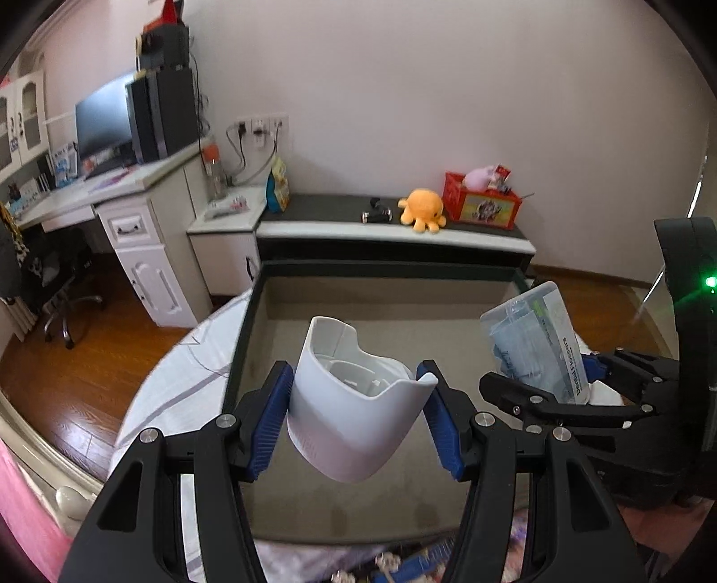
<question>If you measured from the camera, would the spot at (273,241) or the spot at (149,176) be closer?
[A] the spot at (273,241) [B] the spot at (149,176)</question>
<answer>[B]</answer>
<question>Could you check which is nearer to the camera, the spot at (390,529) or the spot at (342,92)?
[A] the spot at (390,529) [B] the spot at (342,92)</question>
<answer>[A]</answer>
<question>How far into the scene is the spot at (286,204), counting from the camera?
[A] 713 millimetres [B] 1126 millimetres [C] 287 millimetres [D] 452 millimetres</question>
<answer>[B]</answer>
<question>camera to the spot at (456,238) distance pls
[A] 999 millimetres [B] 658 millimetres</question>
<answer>[A]</answer>
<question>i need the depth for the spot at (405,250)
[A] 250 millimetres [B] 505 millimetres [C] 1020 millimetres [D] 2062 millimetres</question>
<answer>[C]</answer>
